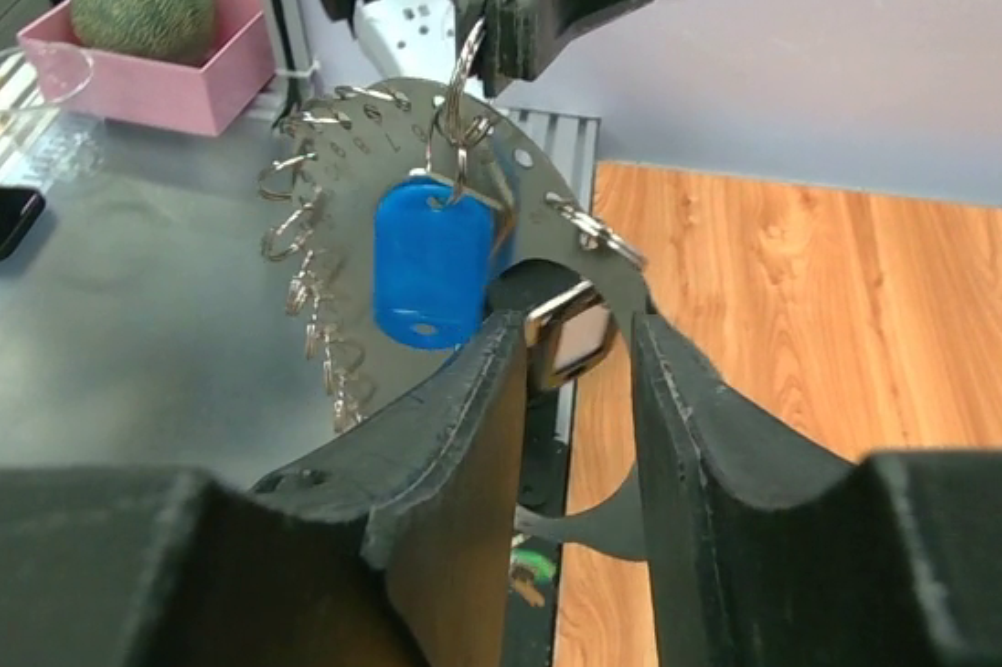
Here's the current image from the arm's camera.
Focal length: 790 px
Using the pink box located at column 154, row 94 as the baseline, is the blue-headed key closer to the camera or farther from it?
Answer:
closer
Is the width of the blue-headed key shorter than 43 mm?
Answer:
yes
In the camera image, is the blue-headed key up or down from the pink box located at column 154, row 94?
Answer:
down
